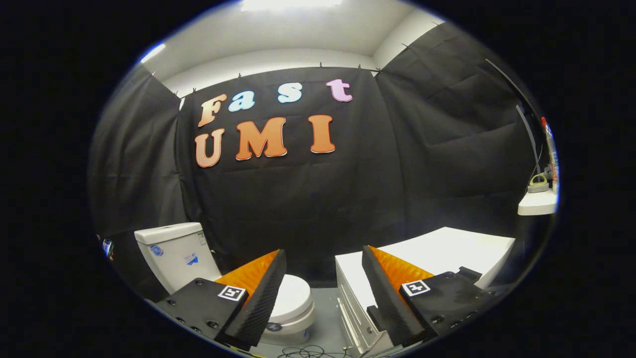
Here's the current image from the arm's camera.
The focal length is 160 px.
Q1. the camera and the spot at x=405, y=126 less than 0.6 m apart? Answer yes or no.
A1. no

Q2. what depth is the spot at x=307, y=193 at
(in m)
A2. The spot at x=307, y=193 sits about 1.22 m away.

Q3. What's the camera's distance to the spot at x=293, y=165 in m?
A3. Estimated at 1.22 m.

